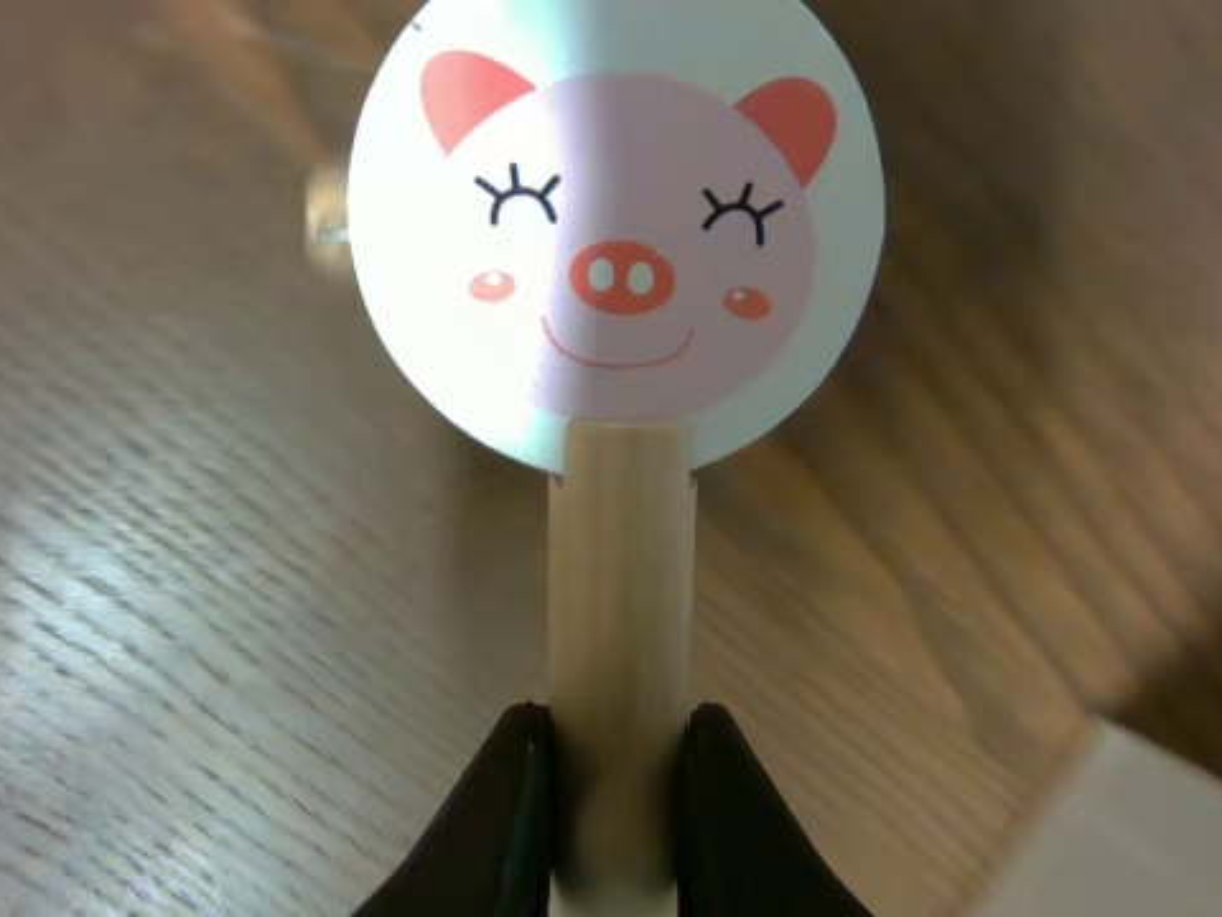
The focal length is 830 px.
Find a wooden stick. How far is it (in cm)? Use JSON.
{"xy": [622, 495], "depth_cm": 8.3}
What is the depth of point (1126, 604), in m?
0.176
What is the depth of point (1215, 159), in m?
0.165
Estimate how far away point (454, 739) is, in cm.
14.9
